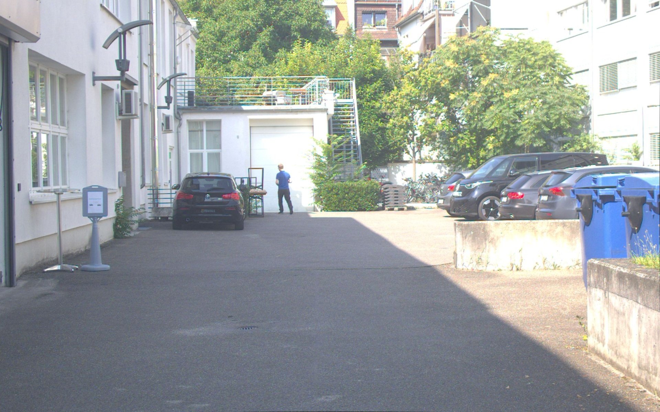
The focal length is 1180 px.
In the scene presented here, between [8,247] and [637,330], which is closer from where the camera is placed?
[637,330]

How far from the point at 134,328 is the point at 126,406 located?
4.23m

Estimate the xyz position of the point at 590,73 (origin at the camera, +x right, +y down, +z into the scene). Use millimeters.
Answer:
(11898, -5774, 53436)

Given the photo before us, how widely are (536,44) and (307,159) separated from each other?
13.0 meters

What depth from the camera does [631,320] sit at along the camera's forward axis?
809 cm

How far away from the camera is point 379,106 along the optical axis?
184 ft

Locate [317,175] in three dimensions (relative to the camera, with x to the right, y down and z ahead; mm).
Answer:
(-410, -997, 45553)

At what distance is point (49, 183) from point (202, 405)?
11482mm

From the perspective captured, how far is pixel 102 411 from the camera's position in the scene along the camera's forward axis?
7.66 meters

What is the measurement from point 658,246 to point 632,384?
156cm

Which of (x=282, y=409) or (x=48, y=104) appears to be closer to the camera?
(x=282, y=409)

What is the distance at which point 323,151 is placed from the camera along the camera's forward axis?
45395 millimetres

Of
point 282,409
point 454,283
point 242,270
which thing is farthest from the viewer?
point 242,270

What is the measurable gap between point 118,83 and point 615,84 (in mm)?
33538

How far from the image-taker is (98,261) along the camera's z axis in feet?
63.8

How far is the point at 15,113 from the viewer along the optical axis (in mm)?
15283

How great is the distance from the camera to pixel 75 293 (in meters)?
15.4

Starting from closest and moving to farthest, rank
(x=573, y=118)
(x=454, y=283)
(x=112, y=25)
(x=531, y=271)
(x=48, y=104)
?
(x=454, y=283) → (x=531, y=271) → (x=48, y=104) → (x=112, y=25) → (x=573, y=118)

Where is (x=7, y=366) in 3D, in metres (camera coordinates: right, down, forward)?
(-2.60, 1.33, 9.56)

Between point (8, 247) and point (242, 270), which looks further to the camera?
point (242, 270)

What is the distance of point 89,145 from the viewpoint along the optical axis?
21.1 m

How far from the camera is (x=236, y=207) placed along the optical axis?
28.8m

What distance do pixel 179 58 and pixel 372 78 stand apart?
15.1 metres
